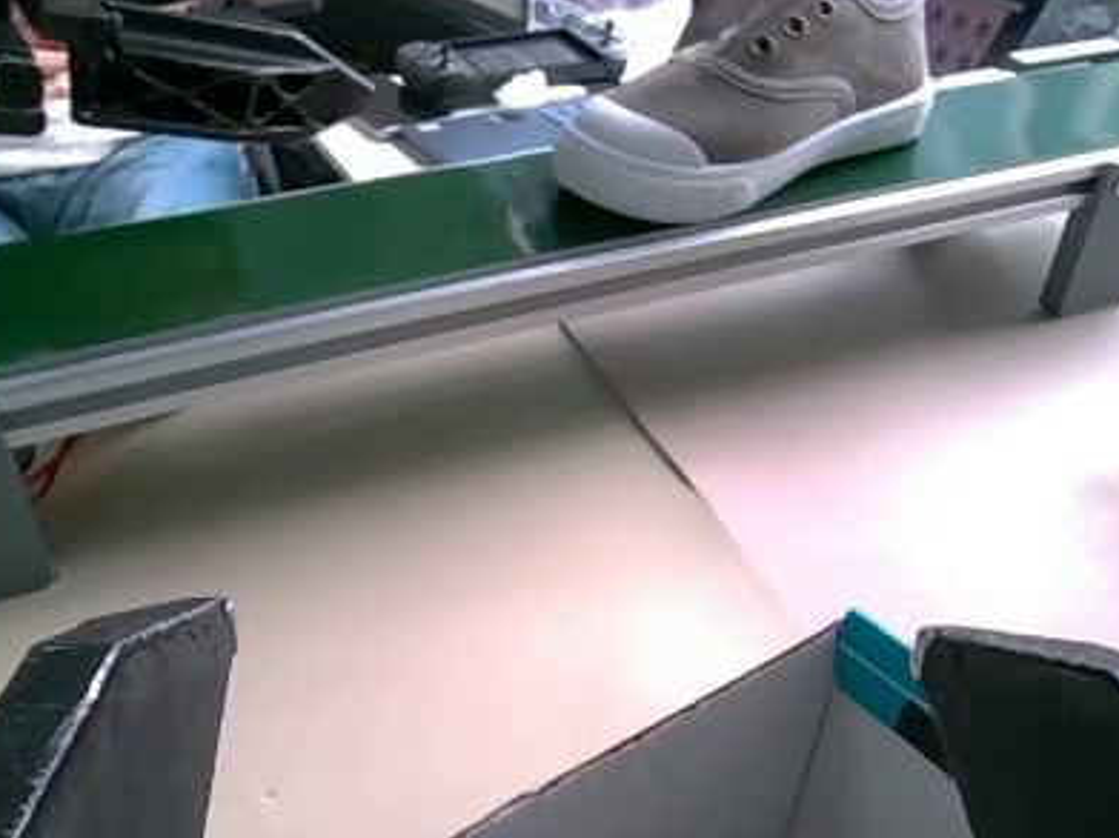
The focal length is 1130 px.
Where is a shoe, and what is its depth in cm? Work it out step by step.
Position in the image: (819, 81)
Edges: (731, 30), (793, 178)
Size in the image = √((793 − 731)² + (178 − 30)²) = 160 px
True size ≈ 5.5 cm
Distance = focal length × true size ÷ size in the image = 1130 × 5.5 ÷ 160 = 38.8 cm
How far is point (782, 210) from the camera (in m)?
0.399
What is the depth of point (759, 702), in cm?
20.9
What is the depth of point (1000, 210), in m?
0.436
